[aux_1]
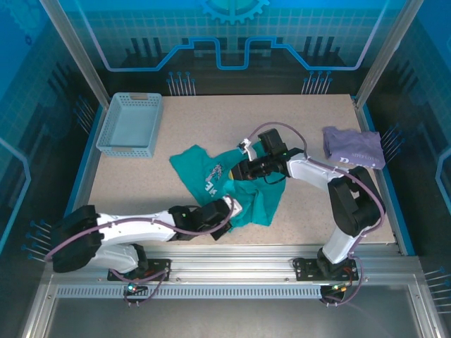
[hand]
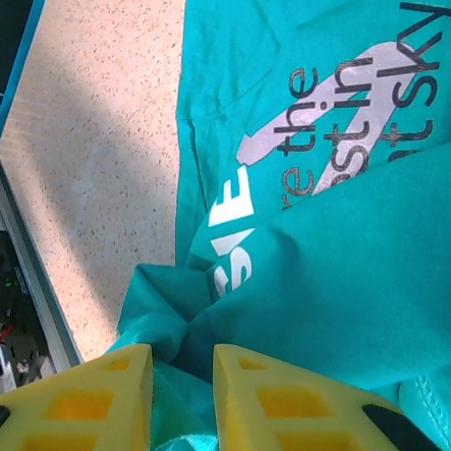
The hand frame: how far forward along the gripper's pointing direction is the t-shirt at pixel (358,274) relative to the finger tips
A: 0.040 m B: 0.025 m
A
